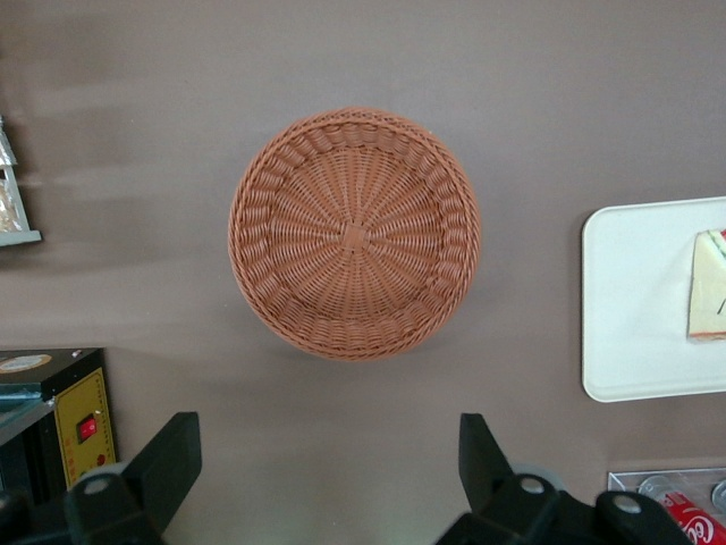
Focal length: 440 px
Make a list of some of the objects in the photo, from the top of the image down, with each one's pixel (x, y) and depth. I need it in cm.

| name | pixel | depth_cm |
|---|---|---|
| round wicker basket | [354, 233] | 55.2 |
| white rectangular tray | [636, 270] | 57.4 |
| black yellow machine | [56, 420] | 48.5 |
| clear plastic tray | [698, 485] | 63.4 |
| red soda can | [697, 523] | 54.6 |

